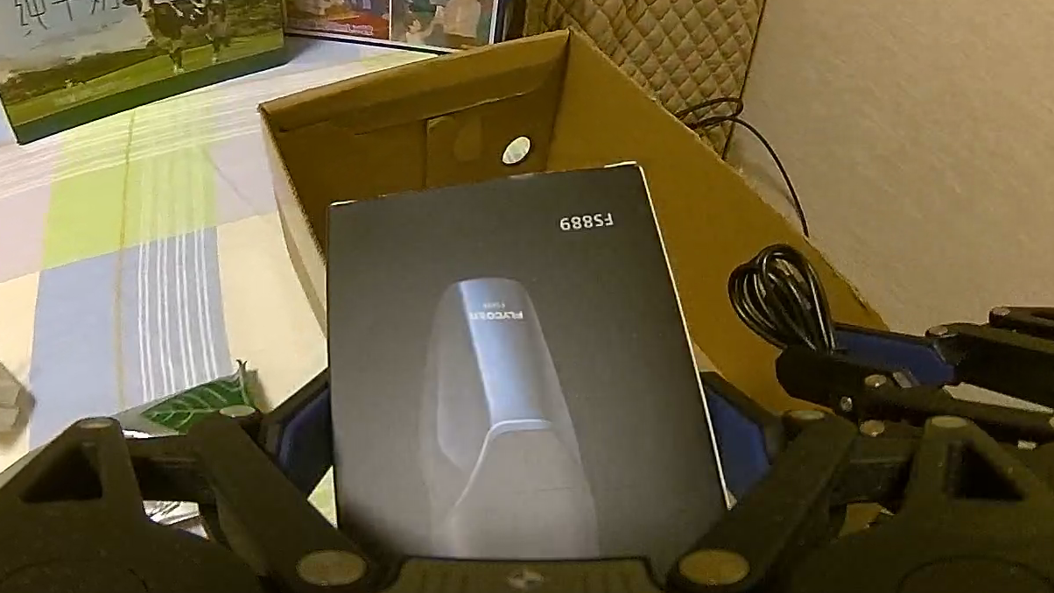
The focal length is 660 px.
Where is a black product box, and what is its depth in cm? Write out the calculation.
Position in the image: (518, 407)
Endpoints: (331, 403), (693, 362)
Span in the image = sqrt((693 - 331)**2 + (403 - 362)**2) = 364 px
Real span ~ 7.6 cm
Depth = focal length * real span / span in the image = 660 * 7.6 / 364 = 13.8 cm
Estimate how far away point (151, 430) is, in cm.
28.2
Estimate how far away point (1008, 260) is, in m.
0.631
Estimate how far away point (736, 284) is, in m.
0.237
